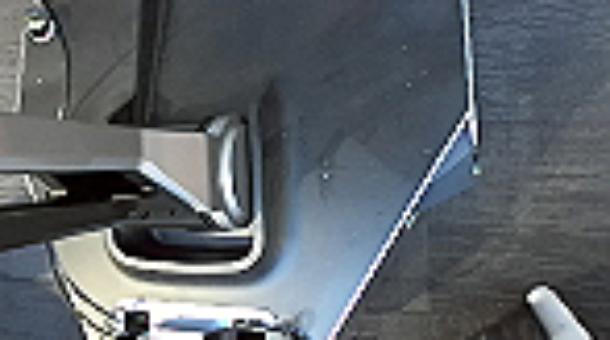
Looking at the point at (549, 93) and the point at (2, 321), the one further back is the point at (2, 321).
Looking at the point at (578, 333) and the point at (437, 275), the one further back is the point at (437, 275).
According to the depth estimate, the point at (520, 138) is twenty-five inches from the camera.
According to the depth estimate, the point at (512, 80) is twenty-five inches from the camera.
